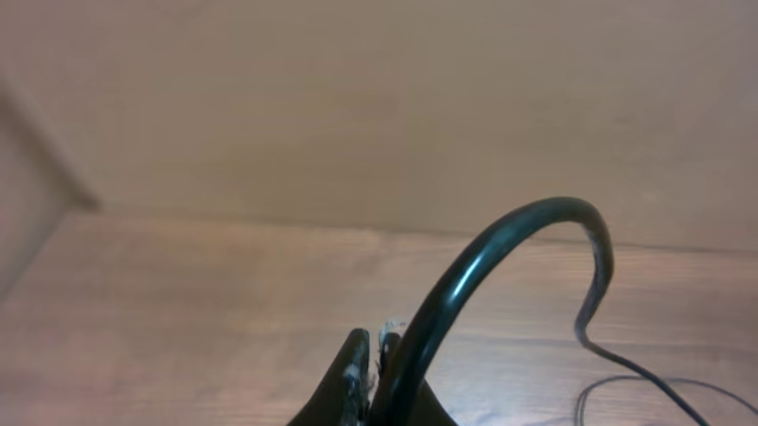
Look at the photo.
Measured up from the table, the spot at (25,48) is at 10.7in.
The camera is 19.4in above the table.
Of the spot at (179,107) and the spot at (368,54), the spot at (368,54) is higher.
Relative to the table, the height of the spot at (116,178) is 2.8in.
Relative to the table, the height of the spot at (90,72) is 9.7in.
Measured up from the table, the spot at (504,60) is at 11.5in.
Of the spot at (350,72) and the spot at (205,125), the spot at (205,125) is lower.
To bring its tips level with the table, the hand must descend 15.6in.
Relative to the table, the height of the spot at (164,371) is 0.0in.
